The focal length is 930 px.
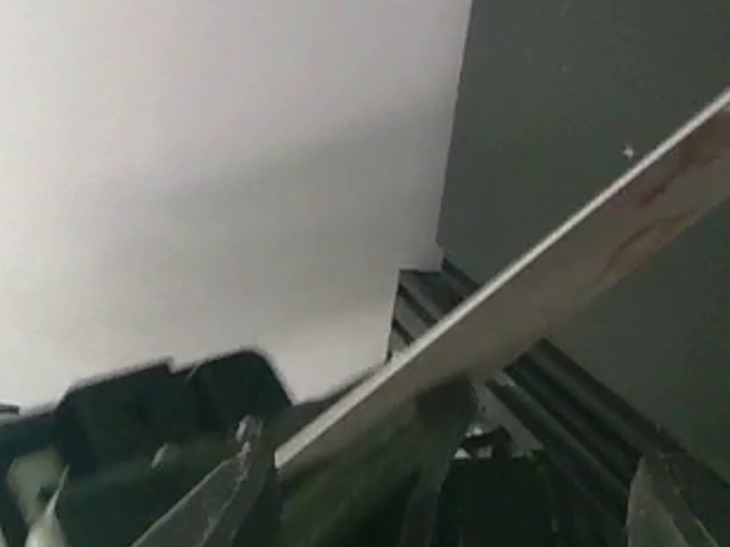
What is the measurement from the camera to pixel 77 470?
0.207 metres

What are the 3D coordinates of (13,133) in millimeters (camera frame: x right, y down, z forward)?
(-249, -100, 669)

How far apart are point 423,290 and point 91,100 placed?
0.283 metres

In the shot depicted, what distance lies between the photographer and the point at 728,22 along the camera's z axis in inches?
14.58

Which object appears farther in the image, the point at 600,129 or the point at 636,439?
the point at 600,129

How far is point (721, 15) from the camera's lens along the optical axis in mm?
376

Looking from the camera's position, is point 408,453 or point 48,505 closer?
point 408,453

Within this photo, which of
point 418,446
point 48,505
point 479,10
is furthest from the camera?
point 479,10

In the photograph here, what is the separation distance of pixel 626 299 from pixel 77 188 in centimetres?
42.5

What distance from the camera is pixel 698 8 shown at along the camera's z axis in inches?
15.39

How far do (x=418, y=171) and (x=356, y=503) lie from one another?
611 millimetres

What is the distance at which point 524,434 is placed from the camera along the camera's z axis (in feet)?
1.690

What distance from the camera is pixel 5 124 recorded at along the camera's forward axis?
666 millimetres

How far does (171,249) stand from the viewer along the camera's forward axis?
2.370 feet

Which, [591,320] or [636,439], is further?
[591,320]

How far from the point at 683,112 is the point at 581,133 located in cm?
9.0

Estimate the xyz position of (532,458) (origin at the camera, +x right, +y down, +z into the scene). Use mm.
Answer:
(86, 94, 482)

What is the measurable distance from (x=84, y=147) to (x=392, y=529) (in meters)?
0.559

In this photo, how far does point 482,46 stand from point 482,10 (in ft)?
0.087

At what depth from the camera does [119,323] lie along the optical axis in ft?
2.392

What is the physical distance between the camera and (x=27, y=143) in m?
0.673

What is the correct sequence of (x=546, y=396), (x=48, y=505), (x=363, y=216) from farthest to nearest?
(x=363, y=216), (x=546, y=396), (x=48, y=505)

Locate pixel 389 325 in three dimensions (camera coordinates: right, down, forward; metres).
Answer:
(0.022, 0.042, 0.785)
